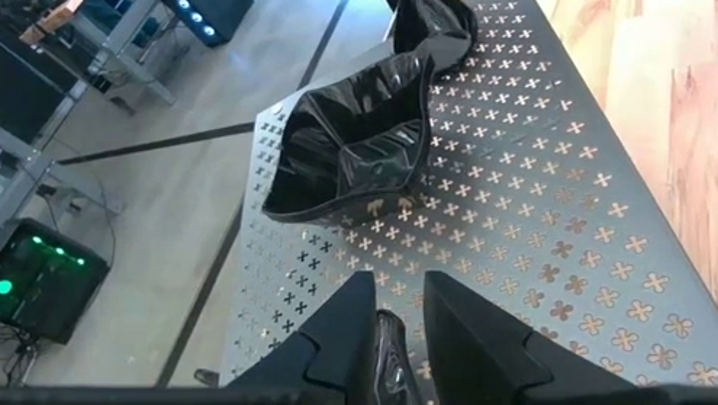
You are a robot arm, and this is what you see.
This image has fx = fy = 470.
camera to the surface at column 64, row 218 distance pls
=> 8.9 feet
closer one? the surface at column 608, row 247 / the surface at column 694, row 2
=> the surface at column 608, row 247
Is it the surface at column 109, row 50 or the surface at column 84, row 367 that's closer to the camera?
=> the surface at column 84, row 367
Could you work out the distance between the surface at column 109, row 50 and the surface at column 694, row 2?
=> 11.6 feet
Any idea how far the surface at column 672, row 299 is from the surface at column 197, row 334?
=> 6.2 feet
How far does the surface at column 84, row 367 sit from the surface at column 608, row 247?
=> 8.0 feet
